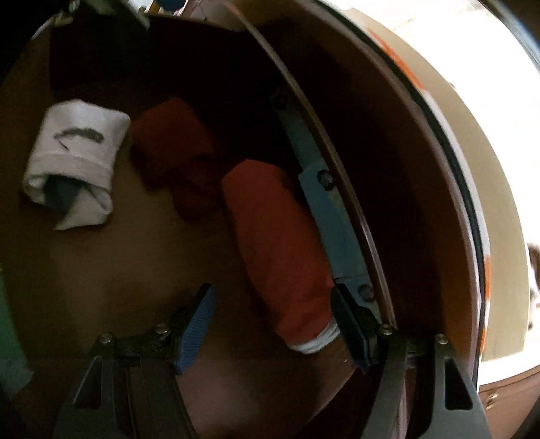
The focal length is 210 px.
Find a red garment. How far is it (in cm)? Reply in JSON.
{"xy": [287, 267], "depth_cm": 14.3}
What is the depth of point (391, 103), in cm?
7.2
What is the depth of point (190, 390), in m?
0.101
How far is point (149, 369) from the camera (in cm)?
4.8
